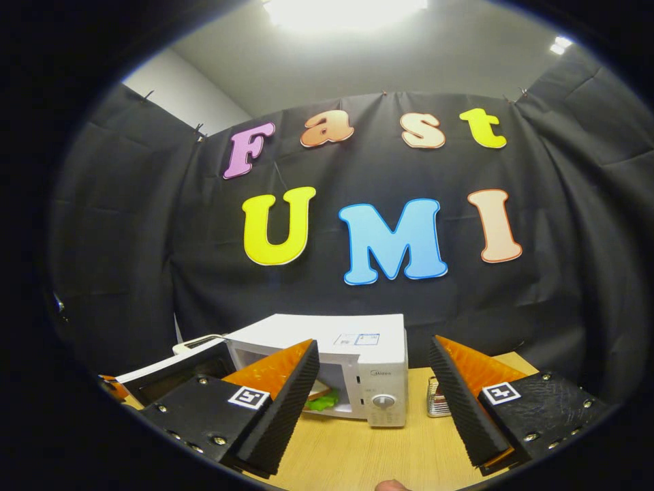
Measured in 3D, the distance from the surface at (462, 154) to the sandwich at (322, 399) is 39.7 inches.
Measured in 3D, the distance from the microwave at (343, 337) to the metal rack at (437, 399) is 10.5 inches.
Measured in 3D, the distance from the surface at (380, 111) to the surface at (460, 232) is 27.4 inches.
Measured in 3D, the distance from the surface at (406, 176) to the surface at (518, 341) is 32.0 inches.
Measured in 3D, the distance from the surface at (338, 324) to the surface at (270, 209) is 21.4 inches.
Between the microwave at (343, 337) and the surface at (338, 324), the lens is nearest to the microwave at (343, 337).
